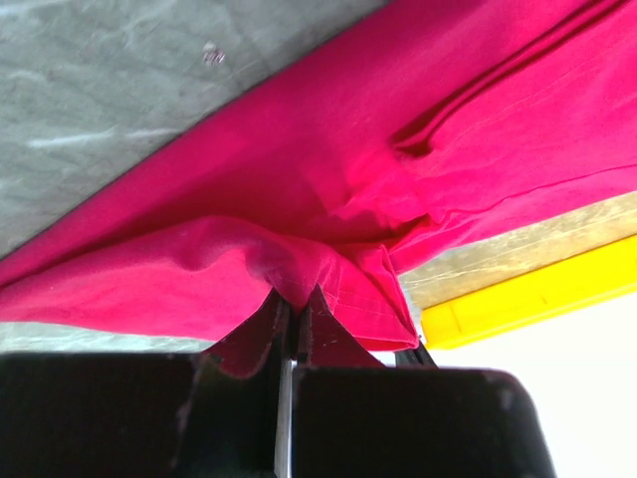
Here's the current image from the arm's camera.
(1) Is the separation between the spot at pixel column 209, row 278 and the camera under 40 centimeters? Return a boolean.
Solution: True
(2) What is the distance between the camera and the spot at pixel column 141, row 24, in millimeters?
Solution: 98 millimeters or so.
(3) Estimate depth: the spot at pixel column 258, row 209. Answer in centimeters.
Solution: Its depth is about 17.9 centimeters.
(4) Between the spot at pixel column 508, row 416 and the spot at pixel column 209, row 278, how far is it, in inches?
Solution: 8.5 inches
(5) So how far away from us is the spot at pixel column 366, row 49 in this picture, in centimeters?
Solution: I'd estimate 11.6 centimeters.
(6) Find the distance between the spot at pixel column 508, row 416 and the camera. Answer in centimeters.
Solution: Estimated at 3.1 centimeters.
